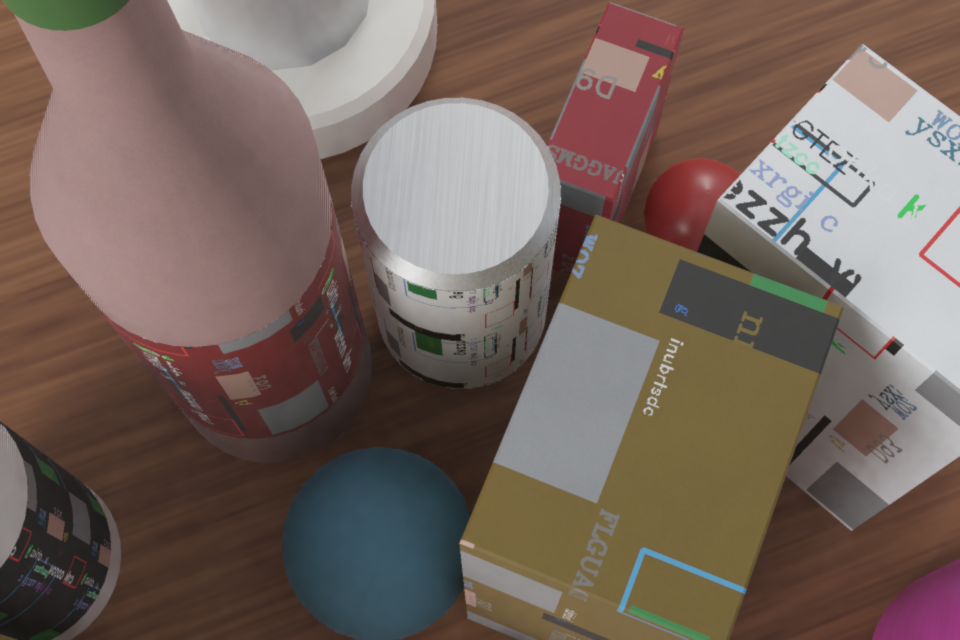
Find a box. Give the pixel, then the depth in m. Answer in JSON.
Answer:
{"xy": [872, 256], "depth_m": 0.388}

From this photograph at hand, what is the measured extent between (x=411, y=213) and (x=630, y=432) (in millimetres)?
113

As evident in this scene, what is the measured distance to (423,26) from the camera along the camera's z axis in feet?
1.83

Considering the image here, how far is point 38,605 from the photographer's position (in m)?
0.46

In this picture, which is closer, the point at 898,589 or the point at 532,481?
the point at 532,481

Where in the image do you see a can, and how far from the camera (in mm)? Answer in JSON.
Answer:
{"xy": [458, 238], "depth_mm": 434}

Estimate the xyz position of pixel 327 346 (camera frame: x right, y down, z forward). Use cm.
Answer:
(-4.9, 0.8, 45.1)

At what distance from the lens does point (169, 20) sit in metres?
0.30

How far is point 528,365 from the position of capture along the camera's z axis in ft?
1.80

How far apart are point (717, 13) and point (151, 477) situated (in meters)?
0.30

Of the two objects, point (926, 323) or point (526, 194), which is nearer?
point (926, 323)

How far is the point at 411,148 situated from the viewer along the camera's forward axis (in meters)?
0.44

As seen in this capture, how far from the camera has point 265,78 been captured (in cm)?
36.4

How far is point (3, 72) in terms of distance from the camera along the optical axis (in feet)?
1.93

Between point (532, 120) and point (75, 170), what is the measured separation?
279 millimetres

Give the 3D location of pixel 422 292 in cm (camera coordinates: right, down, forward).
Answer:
(-1.8, -0.9, 43.9)

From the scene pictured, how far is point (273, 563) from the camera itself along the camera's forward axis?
52.5 cm

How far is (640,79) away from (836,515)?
7.01 inches

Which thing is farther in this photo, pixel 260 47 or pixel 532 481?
pixel 260 47
